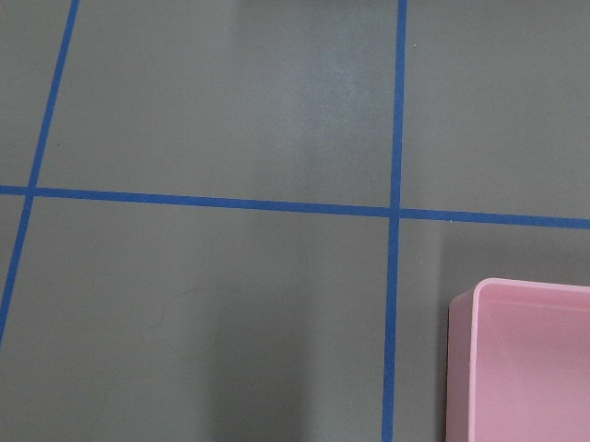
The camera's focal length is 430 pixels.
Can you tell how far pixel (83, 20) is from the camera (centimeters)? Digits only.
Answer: 52.3
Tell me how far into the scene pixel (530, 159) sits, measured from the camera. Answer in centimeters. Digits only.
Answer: 44.5
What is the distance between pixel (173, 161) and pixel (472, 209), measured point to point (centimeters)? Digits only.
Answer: 32.4
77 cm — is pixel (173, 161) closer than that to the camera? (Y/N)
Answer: Y
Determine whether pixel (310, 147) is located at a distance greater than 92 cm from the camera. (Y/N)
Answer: N
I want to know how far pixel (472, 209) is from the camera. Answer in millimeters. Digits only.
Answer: 438
